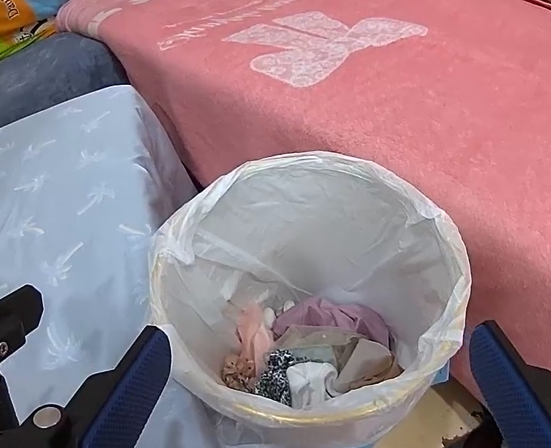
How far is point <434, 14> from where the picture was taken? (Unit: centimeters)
60.0 centimeters
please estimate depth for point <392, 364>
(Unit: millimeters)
399 millimeters
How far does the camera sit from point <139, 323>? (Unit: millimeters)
304 millimeters
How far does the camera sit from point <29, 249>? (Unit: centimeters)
37.7 centimeters
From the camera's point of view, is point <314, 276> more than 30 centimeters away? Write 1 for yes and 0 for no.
1
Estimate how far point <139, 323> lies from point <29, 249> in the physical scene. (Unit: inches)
6.9 inches
